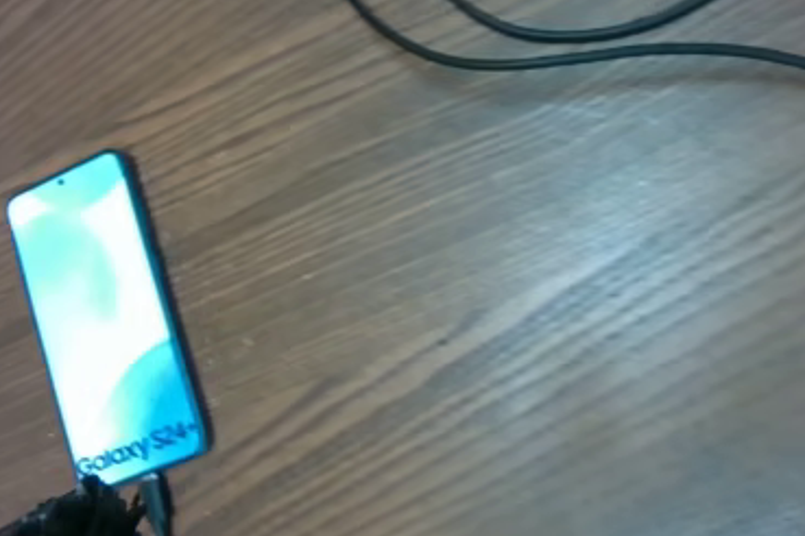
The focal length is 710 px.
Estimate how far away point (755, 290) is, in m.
0.288
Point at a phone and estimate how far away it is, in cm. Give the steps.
Position in the image: (79, 223)
Endpoints: (63, 170), (148, 472)
Span in pixels = √((148 - 63)² + (472 - 170)²) = 314 px
Actual span ≈ 15.7 cm
Distance = focal length · actual span / span in pixels = 710 · 15.7 / 314 = 35.5 cm
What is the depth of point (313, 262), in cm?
33.1
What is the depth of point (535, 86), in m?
0.313
